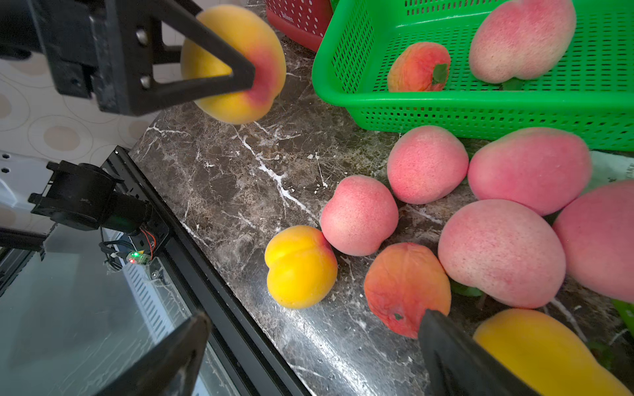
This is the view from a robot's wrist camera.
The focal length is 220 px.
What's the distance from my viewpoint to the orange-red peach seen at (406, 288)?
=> Roughly 0.177 m from the viewpoint.
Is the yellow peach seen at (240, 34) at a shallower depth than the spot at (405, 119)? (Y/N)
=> Y
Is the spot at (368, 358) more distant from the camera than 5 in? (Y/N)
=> Y
